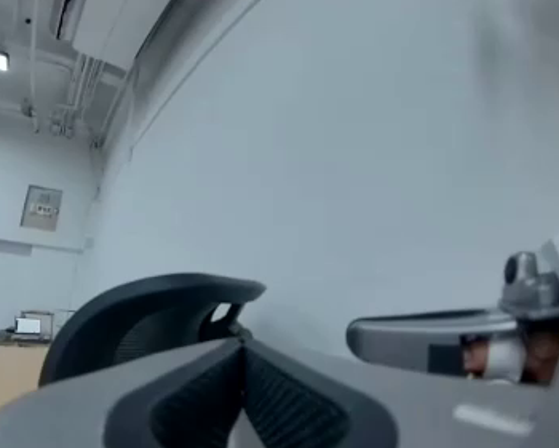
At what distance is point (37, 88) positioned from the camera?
1.60 m

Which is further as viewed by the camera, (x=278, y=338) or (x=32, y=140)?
(x=32, y=140)

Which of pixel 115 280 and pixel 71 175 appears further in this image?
pixel 71 175

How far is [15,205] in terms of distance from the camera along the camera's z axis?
6.033 ft

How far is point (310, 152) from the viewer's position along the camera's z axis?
0.52 meters

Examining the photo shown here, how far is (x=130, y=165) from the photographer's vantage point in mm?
1547

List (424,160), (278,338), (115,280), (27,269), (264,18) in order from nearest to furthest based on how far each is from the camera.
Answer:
(424,160)
(278,338)
(264,18)
(115,280)
(27,269)

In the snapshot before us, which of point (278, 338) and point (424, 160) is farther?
point (278, 338)

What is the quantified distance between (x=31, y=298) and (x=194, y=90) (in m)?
3.18

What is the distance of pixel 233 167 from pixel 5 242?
327.4 cm

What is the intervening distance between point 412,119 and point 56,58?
2.92 meters

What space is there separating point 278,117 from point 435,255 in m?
0.47

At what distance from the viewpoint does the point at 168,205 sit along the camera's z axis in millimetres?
950

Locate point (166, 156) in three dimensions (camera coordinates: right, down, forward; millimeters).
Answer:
(-545, -341, 1071)

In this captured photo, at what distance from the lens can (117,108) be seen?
7.136 ft

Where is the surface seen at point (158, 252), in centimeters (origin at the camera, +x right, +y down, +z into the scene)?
(-51.4, 12.3, 94.3)

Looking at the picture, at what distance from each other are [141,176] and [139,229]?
0.36 metres

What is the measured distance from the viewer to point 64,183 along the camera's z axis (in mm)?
2327

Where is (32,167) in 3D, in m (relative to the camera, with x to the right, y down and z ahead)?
(-3.045, -0.745, 2.011)

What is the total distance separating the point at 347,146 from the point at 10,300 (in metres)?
3.71

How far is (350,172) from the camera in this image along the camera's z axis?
45.3 centimetres

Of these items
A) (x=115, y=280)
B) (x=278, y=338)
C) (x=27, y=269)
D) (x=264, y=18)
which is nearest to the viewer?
(x=278, y=338)

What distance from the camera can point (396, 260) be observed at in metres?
0.38
